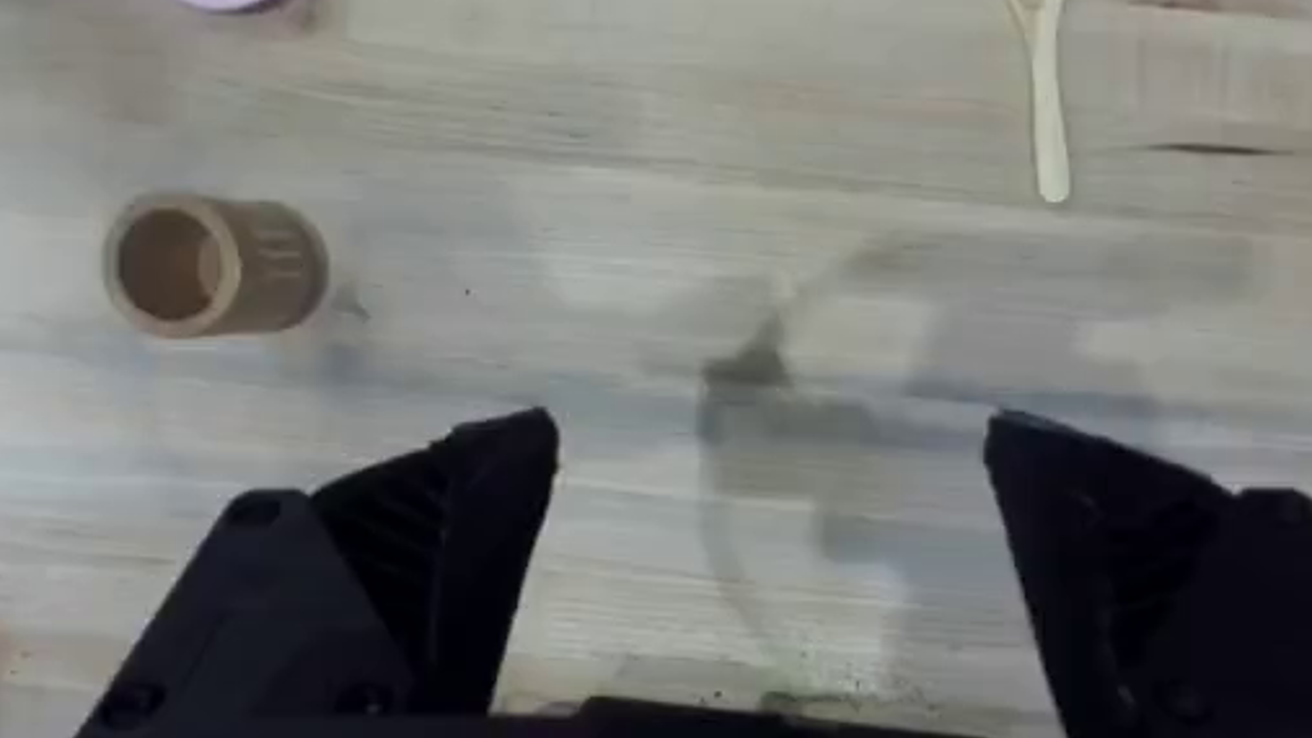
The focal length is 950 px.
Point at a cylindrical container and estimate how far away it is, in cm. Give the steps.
Location: (257, 265)
Opposite edges: (216, 200), (216, 335)
Size in pixels = 335 - 200 = 135 px
Physical size ~ 5.4 cm
Distance from the camera = focal length * physical size / size in pixels = 950 * 5.4 / 135 = 38.0 cm
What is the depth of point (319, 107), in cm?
42.5
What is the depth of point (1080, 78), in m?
0.41
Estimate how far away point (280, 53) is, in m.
0.42
